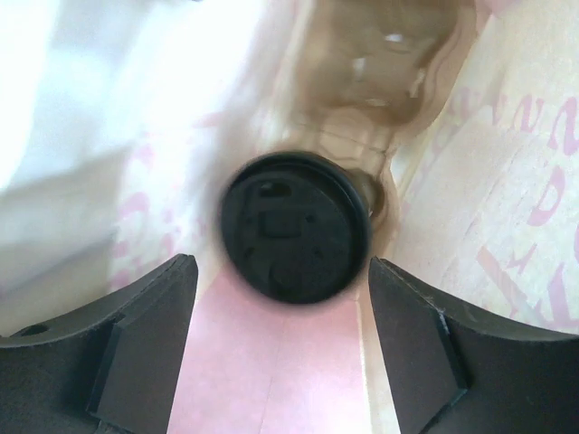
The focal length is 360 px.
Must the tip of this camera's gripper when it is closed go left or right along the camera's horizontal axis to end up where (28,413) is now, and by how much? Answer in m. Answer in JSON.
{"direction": "left", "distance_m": 0.039}

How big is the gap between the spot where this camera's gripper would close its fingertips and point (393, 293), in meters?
0.051

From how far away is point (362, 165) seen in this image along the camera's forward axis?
25.0cm

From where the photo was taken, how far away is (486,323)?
7.6 centimetres

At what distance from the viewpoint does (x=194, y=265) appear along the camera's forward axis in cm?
14.4

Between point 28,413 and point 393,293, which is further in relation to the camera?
point 393,293

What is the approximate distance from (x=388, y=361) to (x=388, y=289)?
0.080 ft

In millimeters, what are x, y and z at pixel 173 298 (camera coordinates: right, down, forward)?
(-38, 26, 116)

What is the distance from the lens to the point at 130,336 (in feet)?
0.278

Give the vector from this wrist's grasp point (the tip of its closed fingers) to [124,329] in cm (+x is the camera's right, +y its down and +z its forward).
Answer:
(-3.5, 0.7, -6.8)

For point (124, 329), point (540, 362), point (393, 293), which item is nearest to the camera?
point (540, 362)

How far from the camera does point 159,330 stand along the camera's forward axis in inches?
4.11

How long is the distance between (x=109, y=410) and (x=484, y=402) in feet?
0.249

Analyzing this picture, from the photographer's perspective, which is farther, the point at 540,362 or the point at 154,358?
the point at 154,358

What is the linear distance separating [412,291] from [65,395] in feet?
0.275

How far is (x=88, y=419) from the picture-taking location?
0.071m

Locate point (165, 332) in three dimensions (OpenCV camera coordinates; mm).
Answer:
(-38, 35, 109)

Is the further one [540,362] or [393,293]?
[393,293]

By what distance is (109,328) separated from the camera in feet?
0.250

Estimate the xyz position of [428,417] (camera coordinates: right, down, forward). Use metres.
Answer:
(0.034, 0.049, 0.087)

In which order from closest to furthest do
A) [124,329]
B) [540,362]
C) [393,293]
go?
[540,362] → [124,329] → [393,293]

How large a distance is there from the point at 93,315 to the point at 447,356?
81 millimetres

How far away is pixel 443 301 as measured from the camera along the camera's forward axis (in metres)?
0.093

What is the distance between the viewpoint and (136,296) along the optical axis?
0.095m

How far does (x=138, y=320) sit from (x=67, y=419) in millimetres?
27
